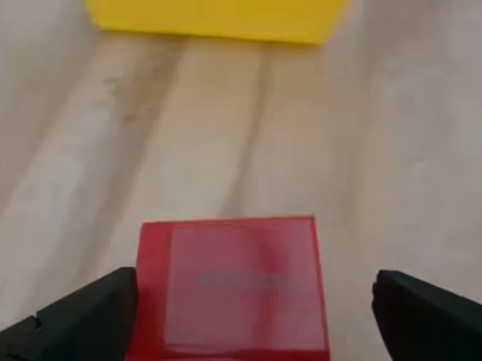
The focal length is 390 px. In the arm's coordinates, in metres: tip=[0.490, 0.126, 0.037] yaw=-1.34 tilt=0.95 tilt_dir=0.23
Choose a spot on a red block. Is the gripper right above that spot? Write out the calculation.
Red block: pixel (232, 292)
Going straight down, the gripper lands at: (253, 282)
Gap right in the image ≈ -0.006 m
Gap up in the image ≈ -0.006 m
Image right, in the arm's axes = (cos(yaw), sin(yaw)) = (cos(-1.34), sin(-1.34)) = (0.229, -0.973)
Image up, in the arm's axes = (-sin(yaw), cos(yaw)) = (0.973, 0.229)
Move = gap right * image right + gap up * image up = -0.006 * (0.229, -0.973) + (-0.006) * (0.973, 0.229) = (-0.007, 0.004) m
Goal = tip + move = (0.490, 0.126) + (-0.007, 0.004) = (0.483, 0.130) m
Distance to move = sqrt((-0.007)^2 + 0.004^2) = 0.008 m
Lined up (within 0.02 m)? 0.008 < 0.02, so yes
